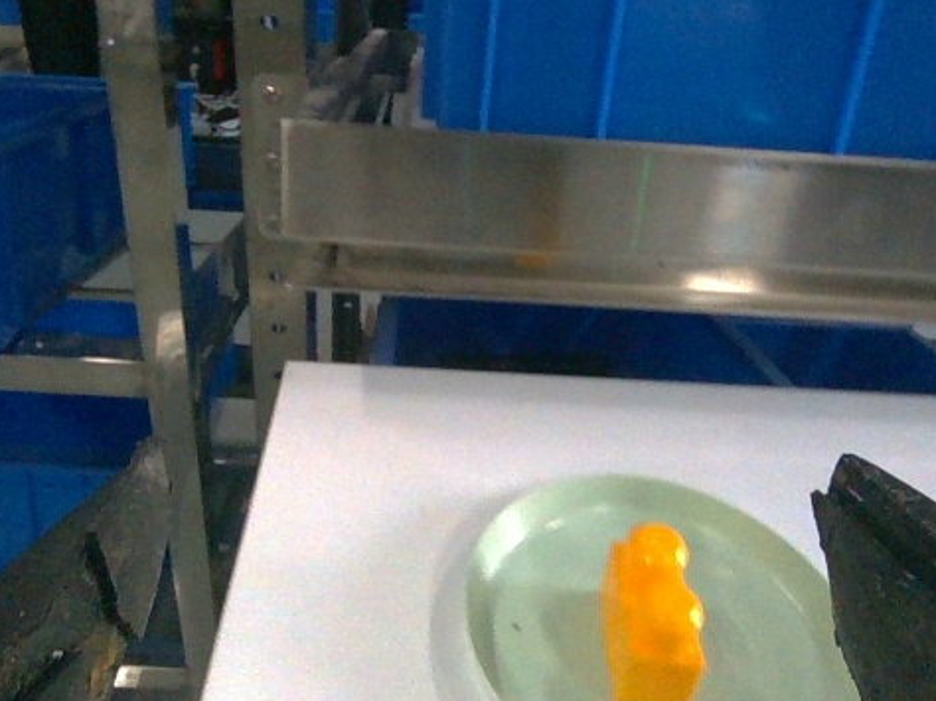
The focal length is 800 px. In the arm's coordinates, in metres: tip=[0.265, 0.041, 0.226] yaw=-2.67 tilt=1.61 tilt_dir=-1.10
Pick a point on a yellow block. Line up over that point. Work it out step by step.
Yellow block: pixel (652, 619)
Going straight down, the gripper lands: below the picture
Gap right in the picture ≈ 0.097 m
Gap up in the picture ≈ 0.145 m
Picture right, in the arm's axes = (cos(yaw), sin(yaw)) = (cos(-2.67), sin(-2.67)) = (-0.891, -0.454)
Picture up, in the arm's axes = (-sin(yaw), cos(yaw)) = (0.454, -0.891)
Move = gap right × picture right + gap up × picture up = 0.097 × (-0.891, -0.454) + 0.145 × (0.454, -0.891) = (-0.021, -0.173) m
Goal = tip + move = (0.265, 0.041) + (-0.021, -0.173) = (0.244, -0.132) m
Distance to move = √((-0.021)² + (-0.173)²) = 0.174 m
Already lined up (within 0.02 m)? 0.174 ≥ 0.02, so no
